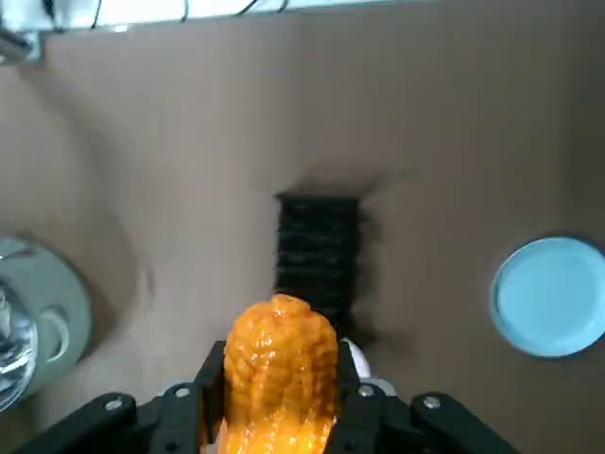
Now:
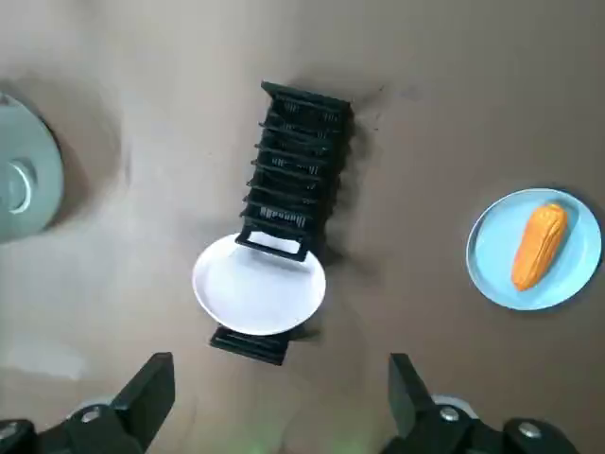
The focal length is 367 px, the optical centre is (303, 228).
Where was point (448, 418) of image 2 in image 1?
on the gripper
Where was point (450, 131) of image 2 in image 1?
[449, 203]
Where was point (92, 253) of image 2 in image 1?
[125, 378]
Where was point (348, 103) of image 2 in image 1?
[355, 199]
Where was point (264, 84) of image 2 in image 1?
[274, 196]
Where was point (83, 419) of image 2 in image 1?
on the gripper
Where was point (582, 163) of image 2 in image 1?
[574, 209]
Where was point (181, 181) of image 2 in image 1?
[205, 292]
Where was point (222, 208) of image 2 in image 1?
hidden
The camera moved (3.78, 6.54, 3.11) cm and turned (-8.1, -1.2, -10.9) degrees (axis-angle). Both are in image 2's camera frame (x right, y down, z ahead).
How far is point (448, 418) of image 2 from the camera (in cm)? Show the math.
Match in image 1: it moves with the camera, so can't triangulate
Depth by eye ≈ 9.4 cm
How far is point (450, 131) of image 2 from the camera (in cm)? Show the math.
Match in image 1: (449, 203)
Lens distortion: small
With the camera's turn undone = (449, 203) rotated by (8.1, 1.2, 10.9) degrees = (467, 180)
Disparity in y = 180 − 131 = 49 px
Pixels from centre = 180 − 228 = -48 px
Depth = (focal length × move down − pixels from centre × move ahead) / disparity = (367 × 6.54 − (-48) × 3.11) / 49 = (2400.18 − (-149.28)) / 49 = 2549.46 / 49 = 52.0 cm
